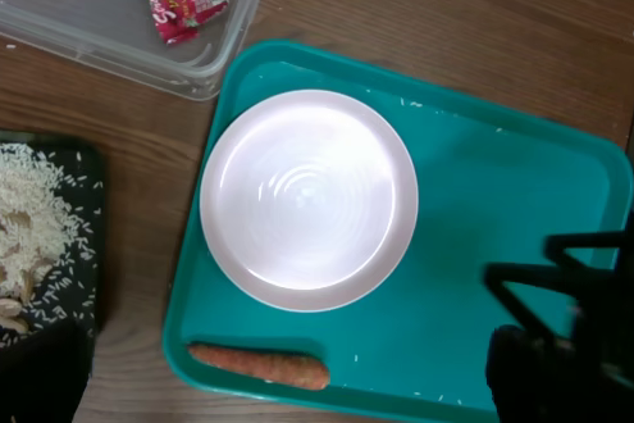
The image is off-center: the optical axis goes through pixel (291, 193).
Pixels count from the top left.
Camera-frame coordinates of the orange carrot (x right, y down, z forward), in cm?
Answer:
(0.5, 15.2, 35.6)
